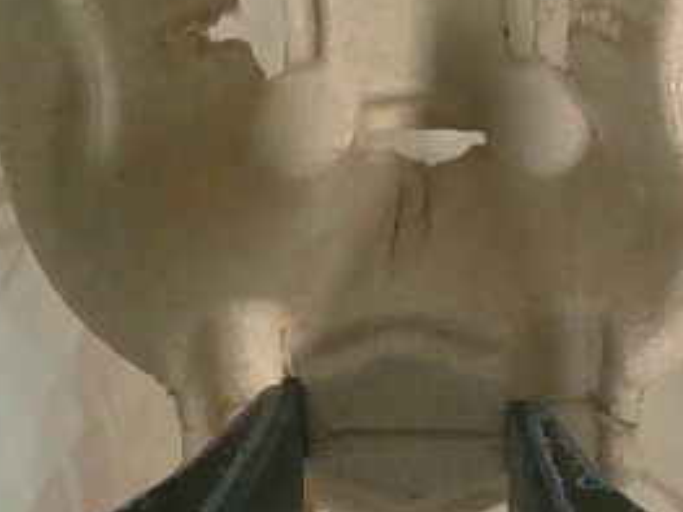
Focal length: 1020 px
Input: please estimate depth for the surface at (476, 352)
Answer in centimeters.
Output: 14.5 centimetres
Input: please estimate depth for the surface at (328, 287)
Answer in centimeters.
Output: 15.1 centimetres
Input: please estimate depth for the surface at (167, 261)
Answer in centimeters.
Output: 15.3 centimetres
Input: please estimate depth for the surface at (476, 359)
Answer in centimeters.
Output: 14.5 centimetres
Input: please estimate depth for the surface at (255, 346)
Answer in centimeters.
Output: 15.2 centimetres
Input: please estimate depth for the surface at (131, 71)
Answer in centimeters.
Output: 14.4 centimetres
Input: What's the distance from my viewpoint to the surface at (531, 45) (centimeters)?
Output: 15.6 centimetres
